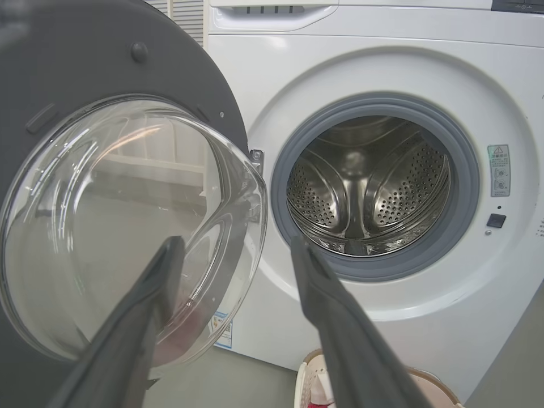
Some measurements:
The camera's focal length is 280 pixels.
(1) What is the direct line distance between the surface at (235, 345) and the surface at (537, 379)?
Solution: ~75.9 centimeters
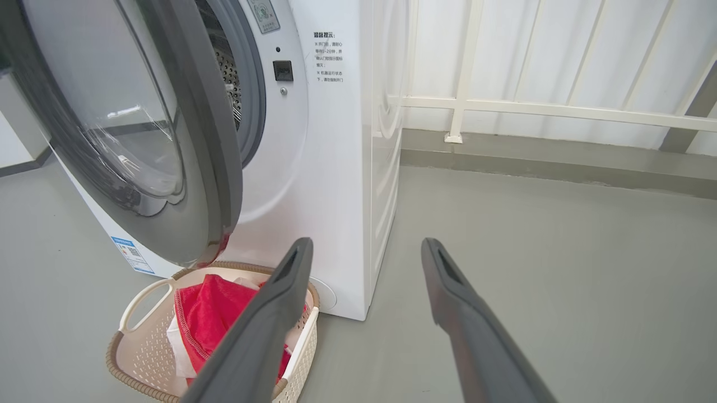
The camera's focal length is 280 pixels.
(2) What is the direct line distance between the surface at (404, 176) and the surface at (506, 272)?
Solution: ~49.3 centimeters
